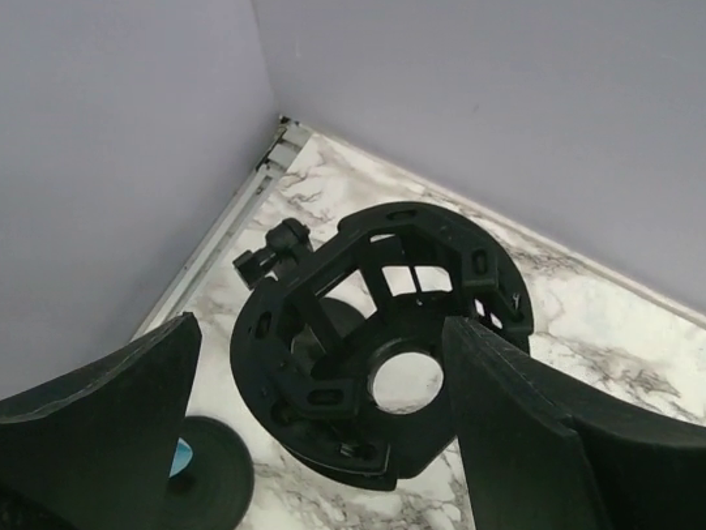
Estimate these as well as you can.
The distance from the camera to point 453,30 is 36.4 cm.
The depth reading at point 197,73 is 42.4 cm.
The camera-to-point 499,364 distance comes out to 10.4 cm.
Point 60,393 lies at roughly 8.8 cm from the camera.
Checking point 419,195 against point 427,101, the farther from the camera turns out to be point 419,195.
